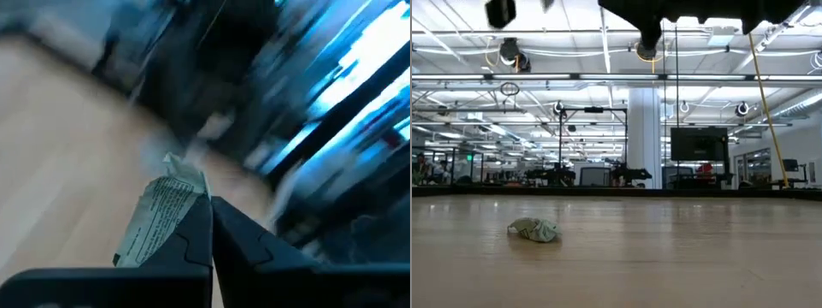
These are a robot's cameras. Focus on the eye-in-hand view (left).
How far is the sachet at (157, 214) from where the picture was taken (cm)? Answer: 11.8 cm.
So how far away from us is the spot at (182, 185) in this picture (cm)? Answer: 12.3 cm.
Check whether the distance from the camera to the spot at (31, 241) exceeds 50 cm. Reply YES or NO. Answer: NO.
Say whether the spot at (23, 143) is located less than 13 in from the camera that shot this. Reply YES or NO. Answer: NO.
